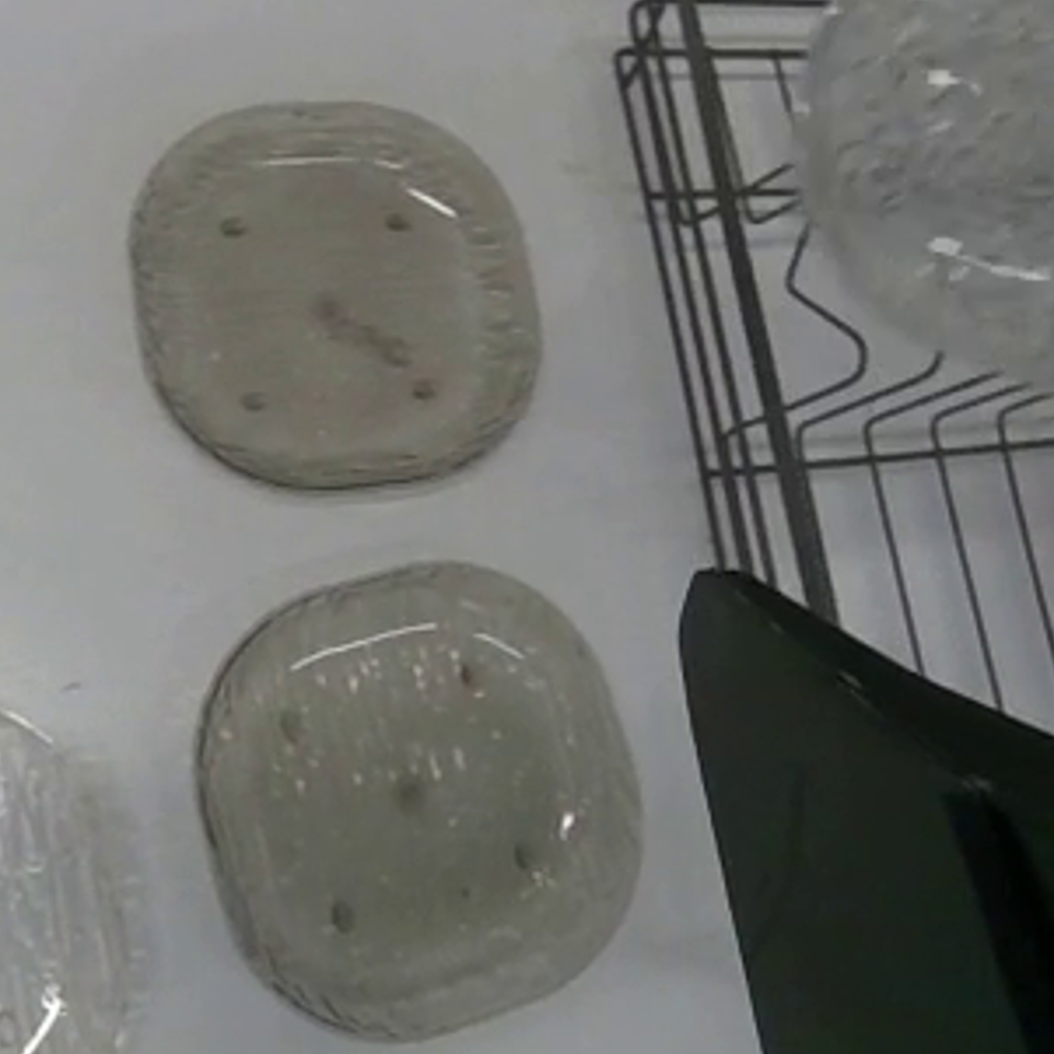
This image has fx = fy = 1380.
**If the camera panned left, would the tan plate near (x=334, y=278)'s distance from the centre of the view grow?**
no

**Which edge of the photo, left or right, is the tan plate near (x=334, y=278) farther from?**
right

